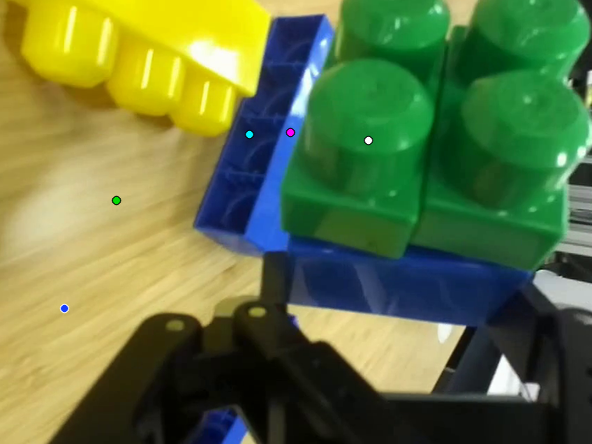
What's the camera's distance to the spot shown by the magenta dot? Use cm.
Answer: 22.6 cm
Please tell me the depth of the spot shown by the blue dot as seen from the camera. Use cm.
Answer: 18.7 cm
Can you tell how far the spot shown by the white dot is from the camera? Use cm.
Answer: 9.7 cm
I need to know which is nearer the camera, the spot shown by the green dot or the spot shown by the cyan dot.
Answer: The spot shown by the green dot
